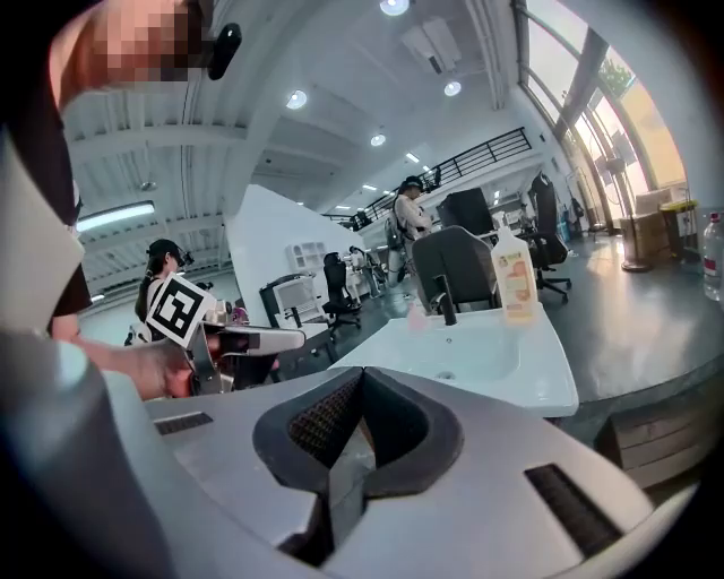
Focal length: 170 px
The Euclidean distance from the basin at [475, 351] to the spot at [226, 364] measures 20.5 inches.
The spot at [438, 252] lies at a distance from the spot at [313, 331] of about 37.3 inches.
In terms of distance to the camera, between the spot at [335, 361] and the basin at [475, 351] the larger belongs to the spot at [335, 361].
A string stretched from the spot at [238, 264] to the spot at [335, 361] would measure 95.1 inches.
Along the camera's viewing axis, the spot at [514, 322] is 15.0 inches out.
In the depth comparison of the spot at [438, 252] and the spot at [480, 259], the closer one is the spot at [480, 259].
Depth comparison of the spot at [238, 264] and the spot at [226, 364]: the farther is the spot at [238, 264].
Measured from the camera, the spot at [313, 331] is 45.3 inches away.
